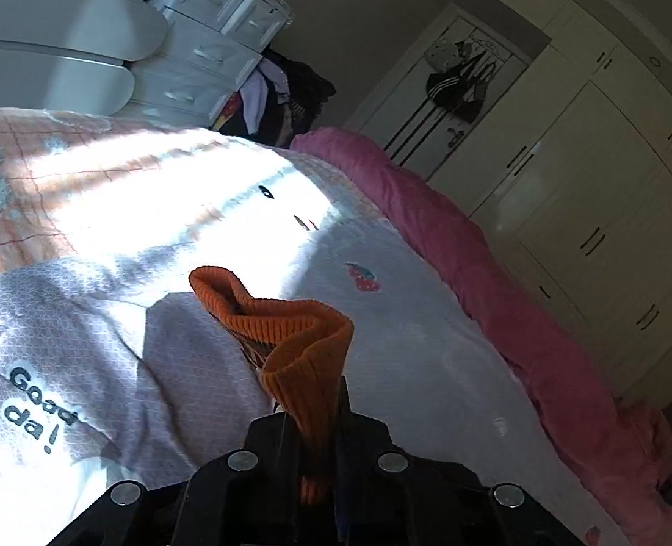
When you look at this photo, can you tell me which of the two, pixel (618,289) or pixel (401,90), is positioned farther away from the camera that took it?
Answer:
Pixel (401,90) sits farther back.
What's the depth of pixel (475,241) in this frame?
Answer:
Its depth is about 0.98 meters.
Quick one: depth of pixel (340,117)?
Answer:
The depth is 3.22 meters.
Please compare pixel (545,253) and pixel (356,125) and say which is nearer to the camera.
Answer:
Going with pixel (545,253).
